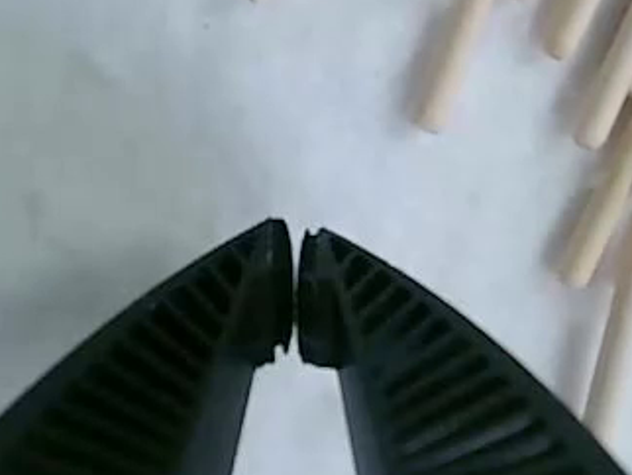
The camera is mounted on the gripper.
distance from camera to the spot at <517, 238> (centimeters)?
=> 16.4 centimeters
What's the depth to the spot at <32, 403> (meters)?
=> 0.097 meters
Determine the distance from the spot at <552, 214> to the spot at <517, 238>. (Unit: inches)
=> 0.3 inches
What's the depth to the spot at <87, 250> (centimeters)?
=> 14.1 centimeters
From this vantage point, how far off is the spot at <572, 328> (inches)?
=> 6.7 inches
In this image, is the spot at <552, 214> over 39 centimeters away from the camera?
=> no
